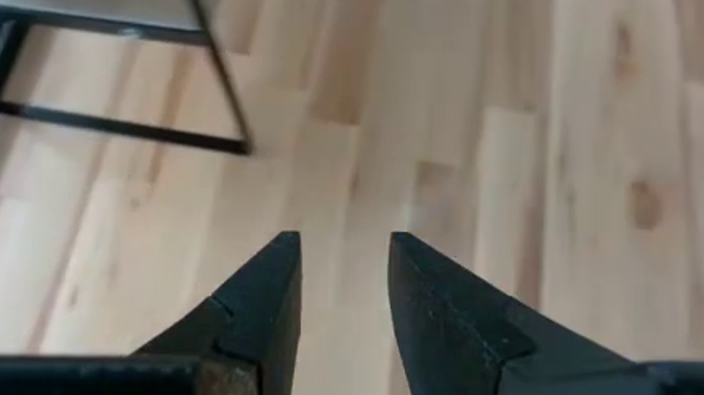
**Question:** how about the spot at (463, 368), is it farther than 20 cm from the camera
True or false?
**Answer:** False.

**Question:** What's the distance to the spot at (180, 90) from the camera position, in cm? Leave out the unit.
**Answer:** 37.9

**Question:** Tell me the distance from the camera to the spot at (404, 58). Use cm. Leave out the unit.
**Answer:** 39.2

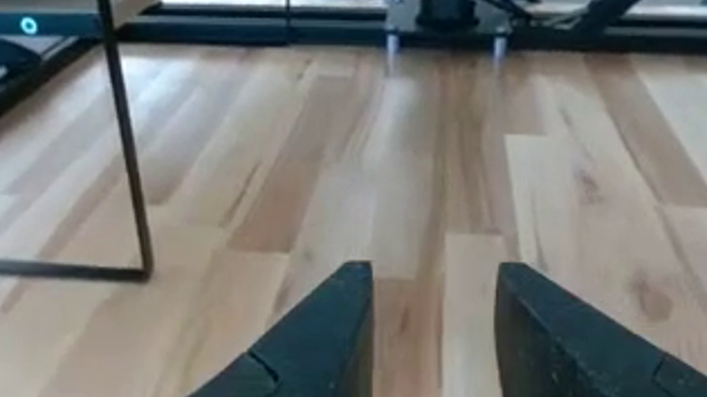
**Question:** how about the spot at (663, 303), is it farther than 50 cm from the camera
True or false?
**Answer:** False.

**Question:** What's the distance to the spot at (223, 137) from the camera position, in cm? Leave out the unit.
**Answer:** 56.7

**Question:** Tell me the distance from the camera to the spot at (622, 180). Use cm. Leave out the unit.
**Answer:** 49.6

